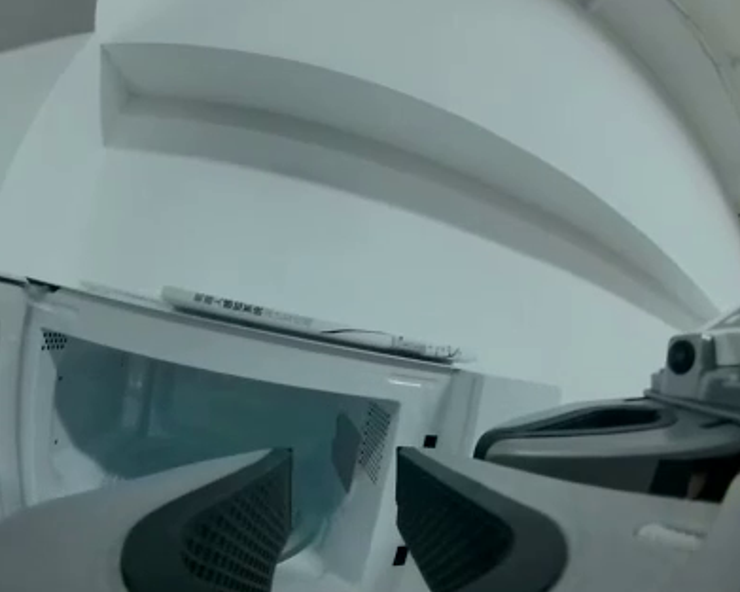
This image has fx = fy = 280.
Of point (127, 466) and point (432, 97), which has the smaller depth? point (127, 466)
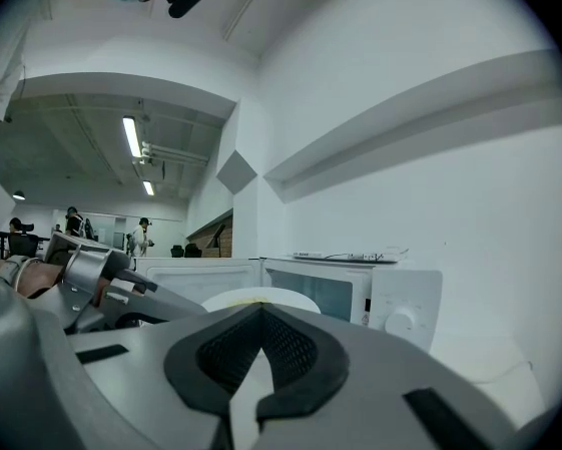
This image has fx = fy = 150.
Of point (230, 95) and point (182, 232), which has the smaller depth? point (230, 95)
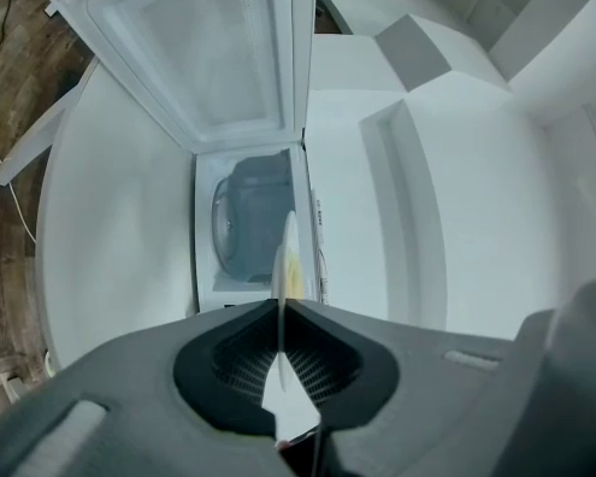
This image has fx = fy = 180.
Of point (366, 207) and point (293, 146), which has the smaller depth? point (293, 146)
